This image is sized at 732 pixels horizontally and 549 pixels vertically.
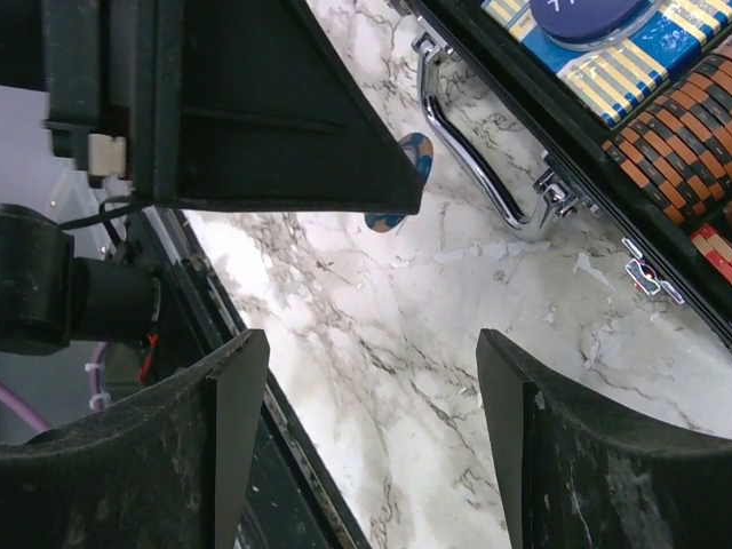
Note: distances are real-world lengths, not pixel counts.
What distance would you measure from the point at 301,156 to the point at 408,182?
37 millimetres

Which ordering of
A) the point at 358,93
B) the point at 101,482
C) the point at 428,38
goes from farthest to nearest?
the point at 428,38
the point at 358,93
the point at 101,482

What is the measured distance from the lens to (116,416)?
0.086 m

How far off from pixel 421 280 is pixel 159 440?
7.46 inches

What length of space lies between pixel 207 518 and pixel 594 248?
0.176m

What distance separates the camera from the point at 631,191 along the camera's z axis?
6.31 inches

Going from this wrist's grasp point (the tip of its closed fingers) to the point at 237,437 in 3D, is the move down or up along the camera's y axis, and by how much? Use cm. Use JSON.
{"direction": "down", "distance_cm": 1.9}

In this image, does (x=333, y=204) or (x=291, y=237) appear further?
(x=291, y=237)

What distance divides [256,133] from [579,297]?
147 millimetres

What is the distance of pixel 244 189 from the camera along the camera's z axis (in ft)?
0.454

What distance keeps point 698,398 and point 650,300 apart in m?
0.039

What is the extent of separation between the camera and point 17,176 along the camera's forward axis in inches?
22.78

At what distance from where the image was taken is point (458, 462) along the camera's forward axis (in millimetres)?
229

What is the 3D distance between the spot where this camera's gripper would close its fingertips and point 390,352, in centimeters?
11.7

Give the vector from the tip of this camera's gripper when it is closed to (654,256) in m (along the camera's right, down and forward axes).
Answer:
(0.092, -0.026, 0.008)

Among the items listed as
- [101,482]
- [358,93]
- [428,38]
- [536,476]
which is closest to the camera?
[101,482]

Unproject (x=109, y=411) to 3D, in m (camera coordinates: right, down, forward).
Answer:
(-0.046, 0.025, 0.091)

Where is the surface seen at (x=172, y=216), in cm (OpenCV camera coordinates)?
(-16.3, -4.9, 42.8)

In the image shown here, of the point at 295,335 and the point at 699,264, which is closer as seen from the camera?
the point at 699,264

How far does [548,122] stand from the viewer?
188 millimetres

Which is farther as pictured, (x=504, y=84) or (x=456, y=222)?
(x=456, y=222)

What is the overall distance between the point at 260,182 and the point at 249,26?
3.9 centimetres

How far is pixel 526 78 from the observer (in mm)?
190

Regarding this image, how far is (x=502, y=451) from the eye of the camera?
0.113m

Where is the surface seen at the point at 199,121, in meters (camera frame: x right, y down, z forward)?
(-0.041, -0.038, 0.126)

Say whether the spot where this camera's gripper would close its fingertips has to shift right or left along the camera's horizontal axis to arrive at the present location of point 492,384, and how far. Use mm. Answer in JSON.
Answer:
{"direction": "right", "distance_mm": 29}

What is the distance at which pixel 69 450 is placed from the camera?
0.063 meters
